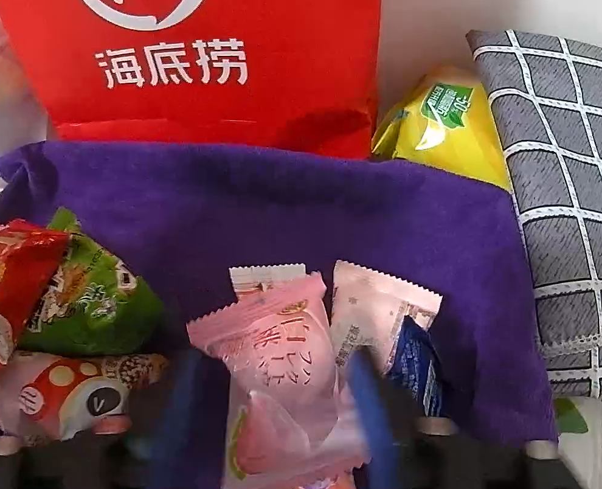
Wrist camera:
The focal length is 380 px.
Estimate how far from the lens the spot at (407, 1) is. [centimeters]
22.4 centimeters
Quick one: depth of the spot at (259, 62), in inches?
6.8 inches
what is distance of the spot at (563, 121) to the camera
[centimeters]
18.6 centimeters
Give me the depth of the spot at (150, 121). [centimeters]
21.5 centimeters
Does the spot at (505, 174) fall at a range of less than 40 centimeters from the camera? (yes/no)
yes
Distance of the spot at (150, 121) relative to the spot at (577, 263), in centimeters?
25.8 centimeters
